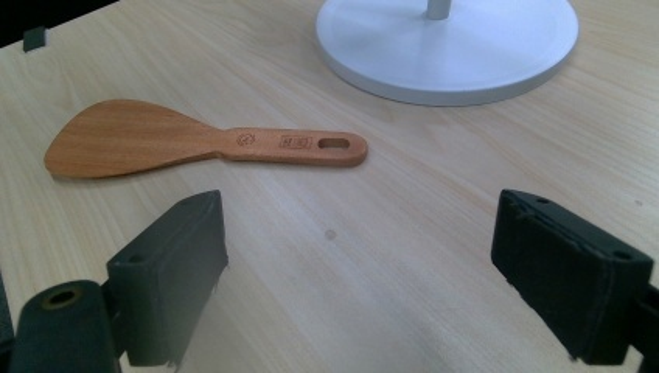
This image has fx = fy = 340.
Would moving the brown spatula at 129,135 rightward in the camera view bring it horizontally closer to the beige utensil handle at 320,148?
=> yes
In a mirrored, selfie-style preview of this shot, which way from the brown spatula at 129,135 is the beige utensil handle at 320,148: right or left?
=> left
